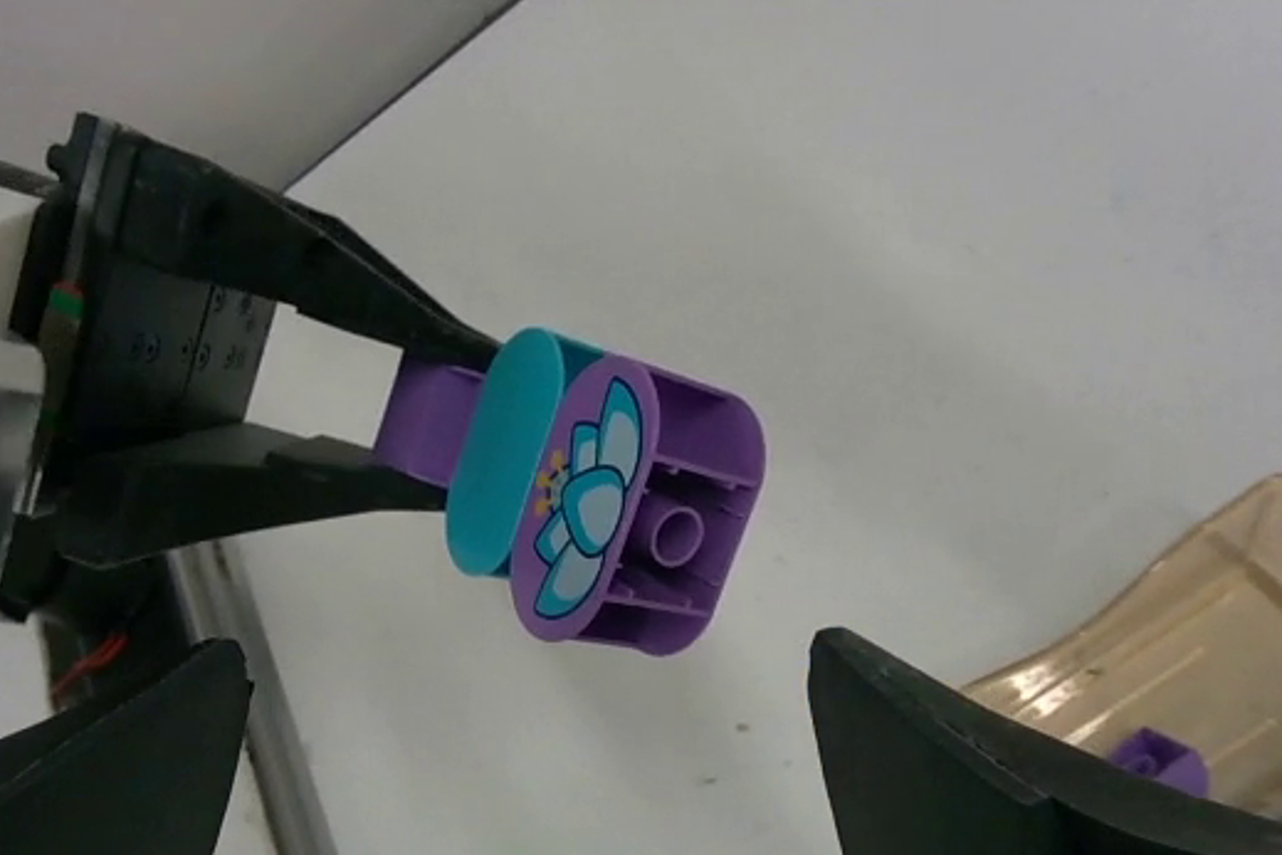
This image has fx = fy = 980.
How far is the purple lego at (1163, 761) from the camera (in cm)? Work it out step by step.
True span ≈ 3.1 cm
Endpoints: (1123, 741), (1210, 785)
Span in pixels = √((1210 − 1123)² + (785 − 741)²) = 97 px
Depth = focal length × true span / span in pixels = 980 × 3.1 / 97 = 31.3 cm
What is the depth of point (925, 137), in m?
0.50
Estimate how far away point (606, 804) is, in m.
0.44
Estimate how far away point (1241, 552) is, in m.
0.37
